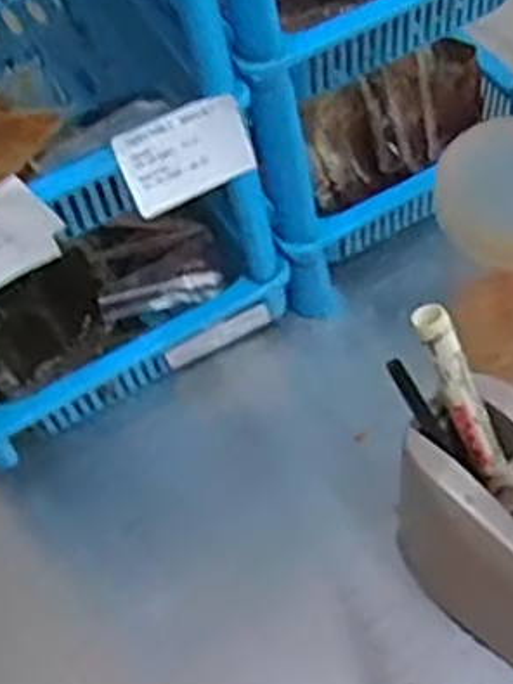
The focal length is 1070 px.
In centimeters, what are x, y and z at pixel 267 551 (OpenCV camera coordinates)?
(0.7, 10.6, 57.6)

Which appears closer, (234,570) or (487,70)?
(234,570)

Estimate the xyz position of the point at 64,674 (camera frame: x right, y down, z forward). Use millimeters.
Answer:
(-92, 160, 565)

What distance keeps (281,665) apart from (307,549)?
0.190 ft

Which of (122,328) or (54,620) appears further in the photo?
(122,328)

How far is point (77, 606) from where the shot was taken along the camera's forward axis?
58.5 centimetres

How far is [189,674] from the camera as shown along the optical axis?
55.0cm

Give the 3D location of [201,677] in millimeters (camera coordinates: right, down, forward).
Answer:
(-25, 159, 547)

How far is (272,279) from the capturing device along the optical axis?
0.605 m

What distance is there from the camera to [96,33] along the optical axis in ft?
1.808

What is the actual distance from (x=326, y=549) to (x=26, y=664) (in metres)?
0.157

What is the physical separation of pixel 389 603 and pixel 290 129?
0.786ft

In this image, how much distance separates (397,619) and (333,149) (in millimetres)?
270

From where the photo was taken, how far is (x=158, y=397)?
64.8 cm

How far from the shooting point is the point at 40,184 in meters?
0.477

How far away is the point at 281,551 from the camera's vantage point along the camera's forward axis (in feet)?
1.884

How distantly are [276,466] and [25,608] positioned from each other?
146mm

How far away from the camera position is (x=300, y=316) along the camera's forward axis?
64.8 cm

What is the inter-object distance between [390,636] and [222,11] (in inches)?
12.06

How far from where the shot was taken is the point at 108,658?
56.5 cm
